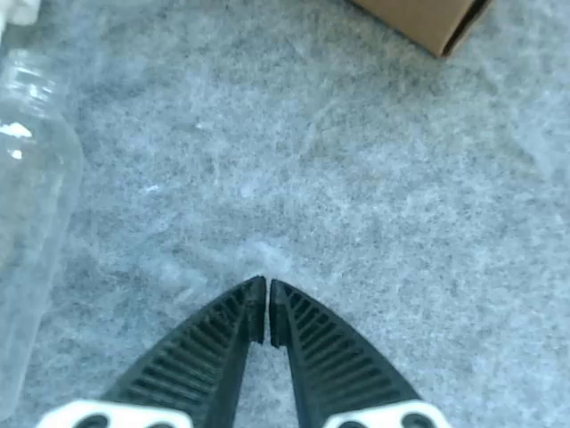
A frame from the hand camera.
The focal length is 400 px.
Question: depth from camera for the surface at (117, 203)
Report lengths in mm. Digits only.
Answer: 145

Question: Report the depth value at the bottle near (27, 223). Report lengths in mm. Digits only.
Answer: 145

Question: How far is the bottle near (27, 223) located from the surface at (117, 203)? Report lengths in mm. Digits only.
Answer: 33

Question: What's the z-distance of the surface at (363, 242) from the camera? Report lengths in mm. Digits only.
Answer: 138

